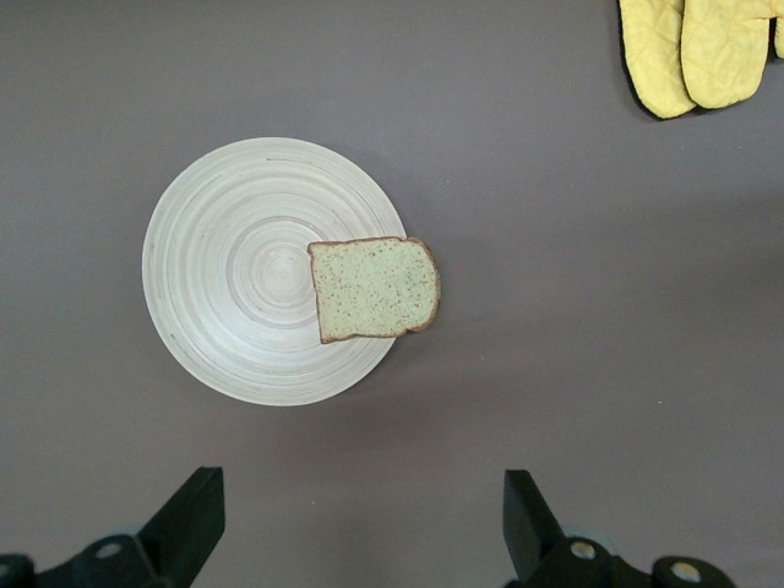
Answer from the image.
Question: Judging by the image, how wide do you think the bread is (centimetres)? Round it. Reply in plain English.
Answer: Somewhere near 14 cm.

Question: what is distance between the yellow oven mitt at pixel (693, 50) and the light-wood plate at pixel (233, 282)
Measure in centimetres. Round it. Reply in plain English.
Answer: Looks like 57 cm.

